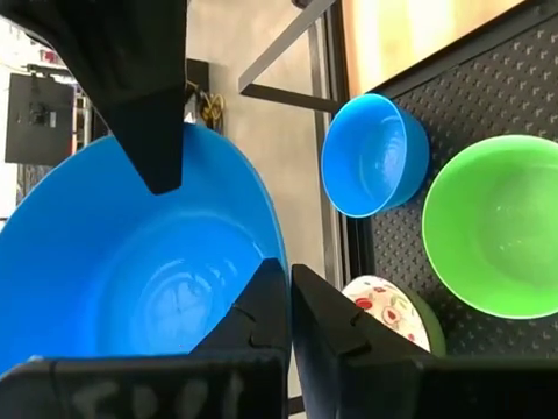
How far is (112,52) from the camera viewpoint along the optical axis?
112 millimetres

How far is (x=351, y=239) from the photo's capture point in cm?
43.6

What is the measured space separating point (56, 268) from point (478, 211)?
295mm

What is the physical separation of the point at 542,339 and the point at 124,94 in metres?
0.313

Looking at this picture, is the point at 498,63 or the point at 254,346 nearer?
the point at 254,346

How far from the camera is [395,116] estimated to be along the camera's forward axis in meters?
0.385

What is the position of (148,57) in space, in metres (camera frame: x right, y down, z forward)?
(-0.042, -0.049, 0.118)

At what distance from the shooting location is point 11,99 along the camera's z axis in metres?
2.385

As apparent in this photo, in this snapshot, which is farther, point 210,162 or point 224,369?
point 210,162

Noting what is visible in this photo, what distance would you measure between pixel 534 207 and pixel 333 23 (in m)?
0.328

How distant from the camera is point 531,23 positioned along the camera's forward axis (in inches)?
11.34

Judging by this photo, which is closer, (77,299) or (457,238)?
(77,299)

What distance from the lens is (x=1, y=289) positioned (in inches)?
5.22

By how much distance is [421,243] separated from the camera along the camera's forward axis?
368 mm

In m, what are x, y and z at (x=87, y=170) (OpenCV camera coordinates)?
(-0.075, -0.015, 0.143)

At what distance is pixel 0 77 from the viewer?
96.02 inches

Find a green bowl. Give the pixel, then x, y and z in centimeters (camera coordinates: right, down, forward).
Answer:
(520,224), at (17.8, 1.1, 28.7)

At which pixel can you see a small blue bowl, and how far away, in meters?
[373, 151], 0.416 meters

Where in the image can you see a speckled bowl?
[388, 314]

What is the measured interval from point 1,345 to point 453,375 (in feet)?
0.500
